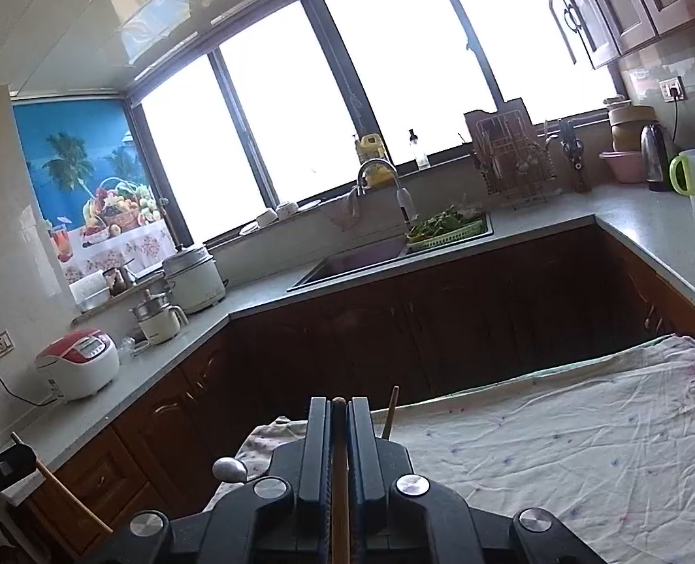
Prompt: Which would the camera see as farther away: the point at x=434, y=207 or the point at x=323, y=155?
Response: The point at x=323, y=155

Prompt: When you look at this photo, can you tell me which of the two, the point at x=81, y=399 or the point at x=237, y=276, is positioned farther away from the camera that took it?
Response: The point at x=237, y=276

Prompt: Need depth of the point at x=587, y=71 from the camera. Use m.
Response: ~1.30 m

Prompt: Quick one: depth of the point at x=162, y=478? Use m.
Response: ~1.09 m

